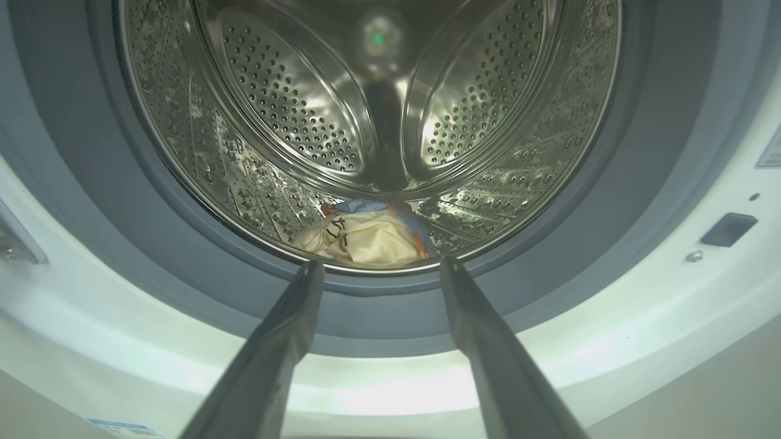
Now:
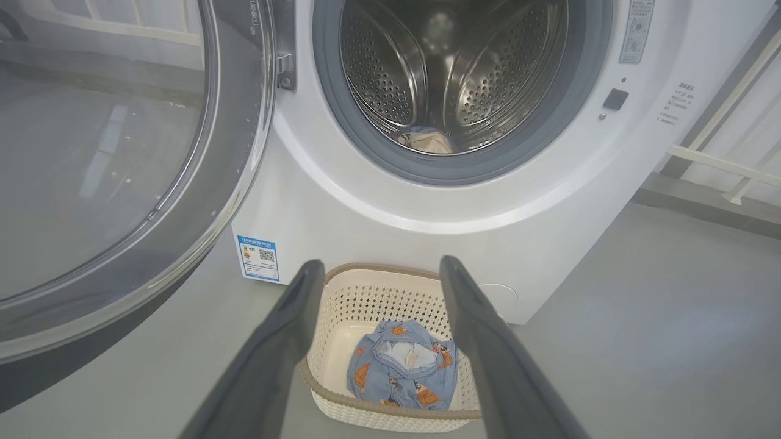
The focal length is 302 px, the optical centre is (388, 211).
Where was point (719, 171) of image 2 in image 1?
hidden
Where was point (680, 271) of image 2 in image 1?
hidden
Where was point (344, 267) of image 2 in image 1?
out of view
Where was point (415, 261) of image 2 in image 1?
out of view
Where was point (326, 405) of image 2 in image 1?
out of view
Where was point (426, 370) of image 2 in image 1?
out of view
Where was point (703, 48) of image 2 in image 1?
out of view
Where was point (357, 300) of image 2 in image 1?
out of view
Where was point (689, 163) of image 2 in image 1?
hidden
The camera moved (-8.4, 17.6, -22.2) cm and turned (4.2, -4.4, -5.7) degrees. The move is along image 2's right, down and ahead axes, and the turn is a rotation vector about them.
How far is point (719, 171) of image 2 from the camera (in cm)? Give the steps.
In image 1: hidden, so can't triangulate
Depth: about 124.4 cm
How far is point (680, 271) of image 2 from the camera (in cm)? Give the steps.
In image 1: hidden, so can't triangulate
Depth: about 86.1 cm
